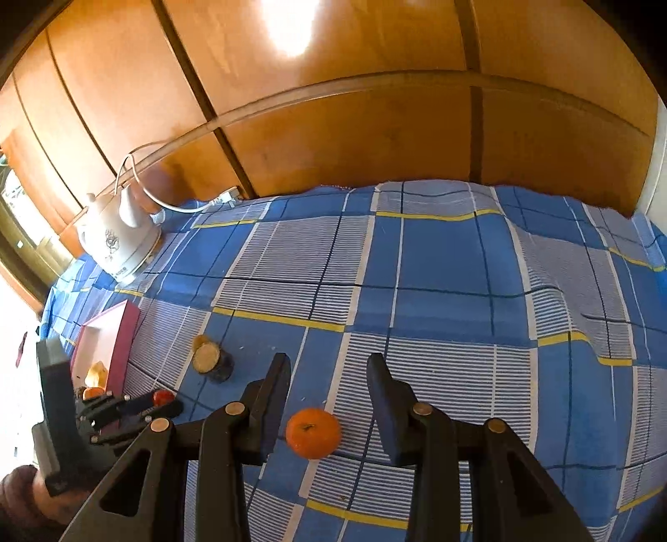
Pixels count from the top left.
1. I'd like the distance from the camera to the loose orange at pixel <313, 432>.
about 15.1 cm
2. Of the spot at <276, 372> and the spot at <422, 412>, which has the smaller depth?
the spot at <422, 412>
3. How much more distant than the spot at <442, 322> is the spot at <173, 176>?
about 21.9 cm
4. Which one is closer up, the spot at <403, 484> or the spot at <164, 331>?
the spot at <403, 484>
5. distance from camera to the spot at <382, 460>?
about 15.3 cm
